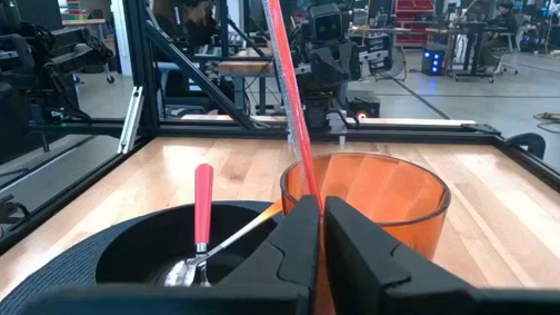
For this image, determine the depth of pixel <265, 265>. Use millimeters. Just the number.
63
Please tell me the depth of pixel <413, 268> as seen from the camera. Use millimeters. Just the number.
63
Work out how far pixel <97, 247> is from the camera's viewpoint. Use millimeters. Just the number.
389
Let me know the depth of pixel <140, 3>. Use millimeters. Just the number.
735
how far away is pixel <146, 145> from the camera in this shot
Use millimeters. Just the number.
776
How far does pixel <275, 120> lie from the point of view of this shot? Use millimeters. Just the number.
885
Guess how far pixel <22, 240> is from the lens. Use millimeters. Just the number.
430
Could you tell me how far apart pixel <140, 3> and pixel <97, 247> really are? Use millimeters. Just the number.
543
